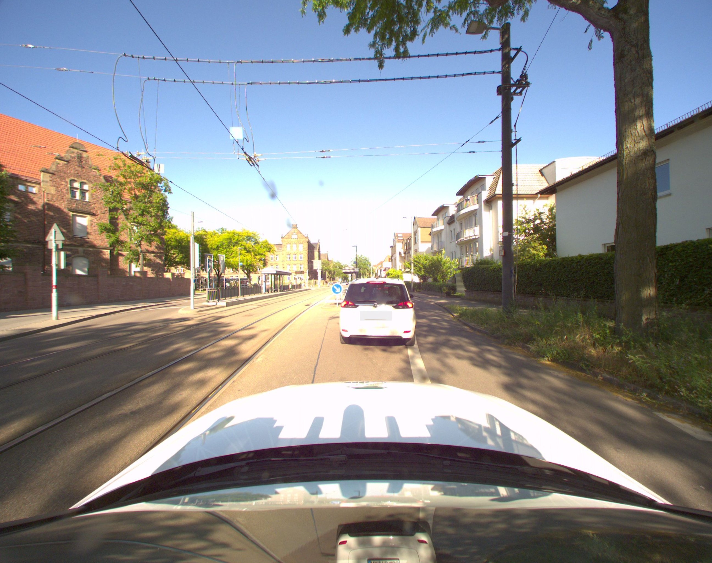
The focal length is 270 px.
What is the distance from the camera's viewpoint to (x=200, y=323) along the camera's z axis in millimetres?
10578

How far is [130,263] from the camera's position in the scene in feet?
109

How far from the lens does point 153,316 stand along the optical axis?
13.1 meters

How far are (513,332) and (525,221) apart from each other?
659 inches

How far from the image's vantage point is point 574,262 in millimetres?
9705

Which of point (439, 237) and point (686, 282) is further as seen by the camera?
point (439, 237)

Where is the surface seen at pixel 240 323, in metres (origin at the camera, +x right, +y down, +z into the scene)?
(-4.59, 1.65, 10.14)

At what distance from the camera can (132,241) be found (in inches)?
1186

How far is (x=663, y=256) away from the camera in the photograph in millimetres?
6873

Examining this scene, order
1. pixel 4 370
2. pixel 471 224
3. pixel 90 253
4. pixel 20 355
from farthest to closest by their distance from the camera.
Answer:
pixel 90 253 → pixel 471 224 → pixel 20 355 → pixel 4 370

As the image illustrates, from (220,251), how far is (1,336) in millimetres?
49773

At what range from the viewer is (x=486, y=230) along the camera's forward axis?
2466 cm

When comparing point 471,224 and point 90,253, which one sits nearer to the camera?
point 471,224

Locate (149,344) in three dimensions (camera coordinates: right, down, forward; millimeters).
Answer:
(-5600, 1673, 7065)

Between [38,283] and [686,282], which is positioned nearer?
[686,282]

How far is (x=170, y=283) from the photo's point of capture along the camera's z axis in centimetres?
2979

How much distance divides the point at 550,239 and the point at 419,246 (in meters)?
31.6

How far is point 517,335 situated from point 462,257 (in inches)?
891

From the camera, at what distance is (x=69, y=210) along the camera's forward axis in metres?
29.8

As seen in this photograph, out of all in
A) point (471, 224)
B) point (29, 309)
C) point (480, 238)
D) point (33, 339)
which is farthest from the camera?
point (471, 224)

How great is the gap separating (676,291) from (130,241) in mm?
45043

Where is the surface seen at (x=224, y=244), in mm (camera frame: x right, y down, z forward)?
(-26766, -6768, 52225)

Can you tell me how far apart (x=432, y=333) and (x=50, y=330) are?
13536 millimetres
